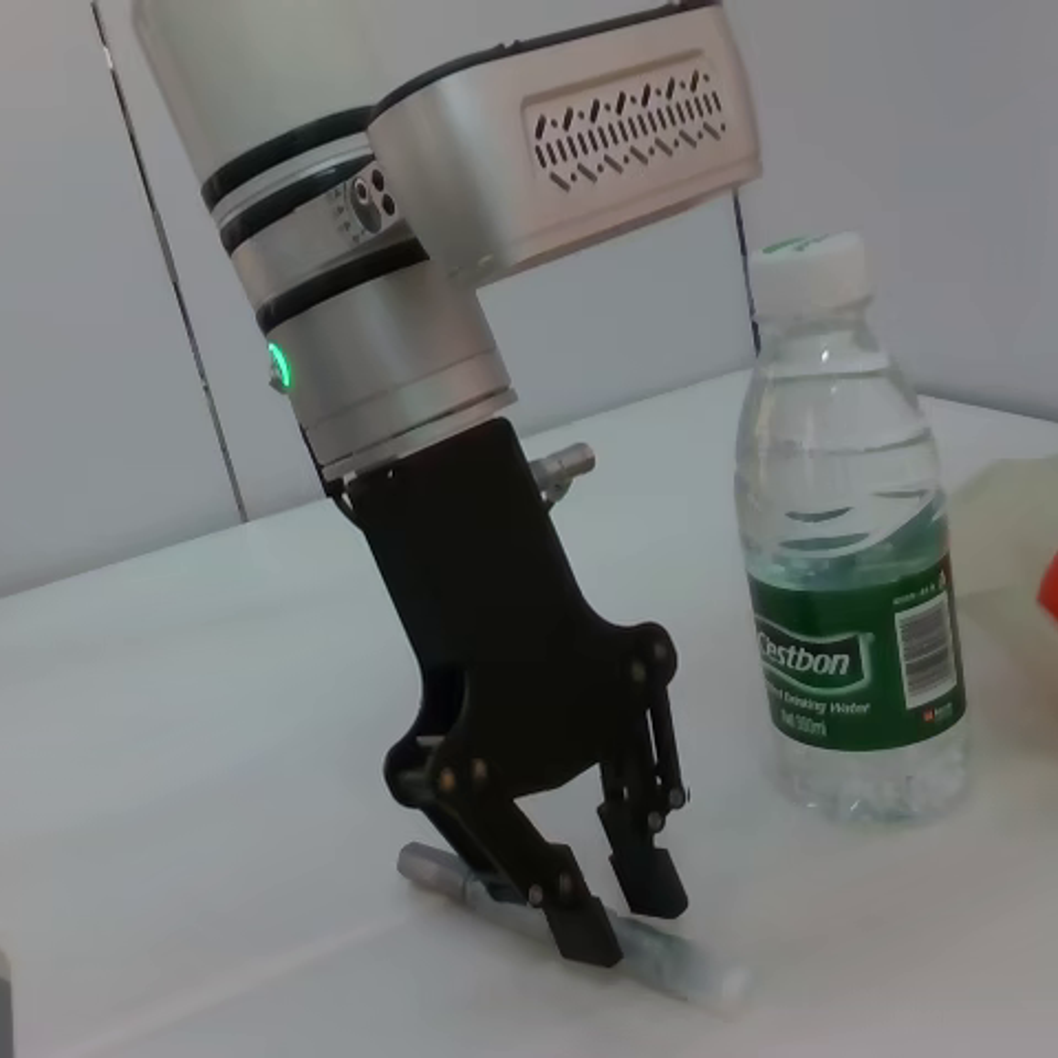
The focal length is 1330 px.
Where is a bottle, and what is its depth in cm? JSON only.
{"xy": [838, 497], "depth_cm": 38.0}
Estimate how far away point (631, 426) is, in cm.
92.1
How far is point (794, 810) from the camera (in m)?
0.43
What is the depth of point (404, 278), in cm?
32.2
